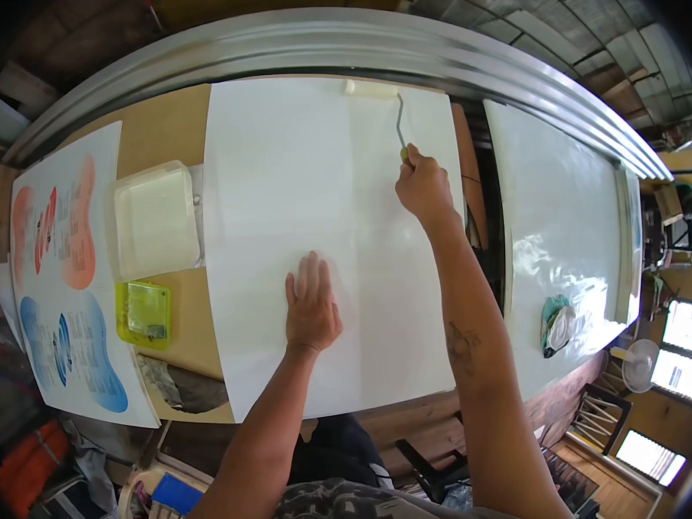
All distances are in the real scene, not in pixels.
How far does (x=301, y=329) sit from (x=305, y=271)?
3.86 inches

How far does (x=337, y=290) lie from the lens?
48.7cm

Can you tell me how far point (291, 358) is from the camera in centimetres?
40.2

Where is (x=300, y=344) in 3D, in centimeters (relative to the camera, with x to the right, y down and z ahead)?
(-7.6, 14.4, 42.7)

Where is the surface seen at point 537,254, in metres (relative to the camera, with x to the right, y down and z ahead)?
(0.481, -0.020, 0.540)

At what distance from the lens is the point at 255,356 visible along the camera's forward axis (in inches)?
17.64

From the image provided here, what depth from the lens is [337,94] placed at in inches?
17.24

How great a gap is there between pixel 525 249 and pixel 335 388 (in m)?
0.538

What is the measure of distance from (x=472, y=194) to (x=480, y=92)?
11.30 inches

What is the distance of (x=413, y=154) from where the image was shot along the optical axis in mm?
383

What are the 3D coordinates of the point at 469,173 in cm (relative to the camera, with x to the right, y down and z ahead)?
(28.7, -20.4, 54.7)

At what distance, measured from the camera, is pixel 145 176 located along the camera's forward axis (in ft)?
1.150

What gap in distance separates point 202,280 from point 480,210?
619mm

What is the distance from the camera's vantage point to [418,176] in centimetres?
35.4

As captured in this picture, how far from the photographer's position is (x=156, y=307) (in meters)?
0.411

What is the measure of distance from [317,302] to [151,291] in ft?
1.078

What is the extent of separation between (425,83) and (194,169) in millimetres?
518

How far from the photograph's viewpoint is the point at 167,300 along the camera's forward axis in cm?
40.9
